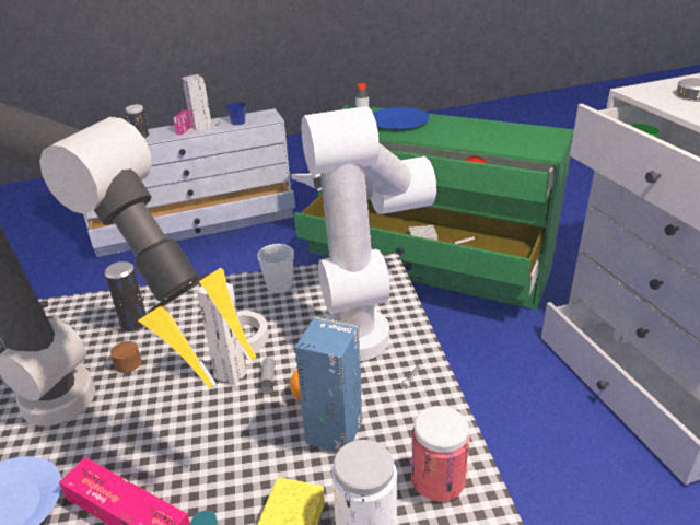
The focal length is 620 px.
Find the distance between the box at (222, 340) and the cylinder at (126, 357).
A. 11.8 centimetres
B. 34.4 centimetres
C. 20.2 centimetres
D. 6.9 centimetres
C. 20.2 centimetres
Which is nearer in depth, the cup at (277, 271) or the cylinder at (126, 357)?
A. the cylinder
B. the cup
A. the cylinder
Now find how far the cup at (277, 271) is from the battery at (267, 375).
A. 26.4 centimetres
B. 6.3 centimetres
C. 12.9 centimetres
A. 26.4 centimetres
Is the spot at pixel (558, 176) further back in the scene than the battery at (267, 375)?
A. Yes
B. No
A. Yes
how far is the spot at pixel (465, 365) from the spot at pixel (366, 465) in real life
A. 35.7 centimetres
B. 125.6 centimetres
C. 54.3 centimetres
D. 82.6 centimetres
B. 125.6 centimetres
The spot at pixel (380, 485) nearer to the lens than the box at (222, 340)?
A. No
B. Yes
B. Yes
nearer the camera? the spot at pixel (240, 400) or the spot at pixel (366, 465)
A. the spot at pixel (240, 400)
B. the spot at pixel (366, 465)
B. the spot at pixel (366, 465)
depth from camera for the spot at pixel (479, 216)
A. 401.8 centimetres
B. 1510.7 centimetres
C. 779.1 centimetres
D. 207.2 centimetres
D. 207.2 centimetres
